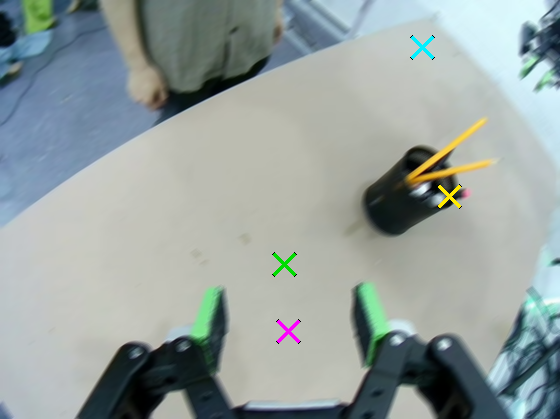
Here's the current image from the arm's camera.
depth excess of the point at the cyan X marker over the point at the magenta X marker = 11.0 inches
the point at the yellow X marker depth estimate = 12.8 inches
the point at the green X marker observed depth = 14.2 inches
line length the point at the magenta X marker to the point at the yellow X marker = 9.3 inches
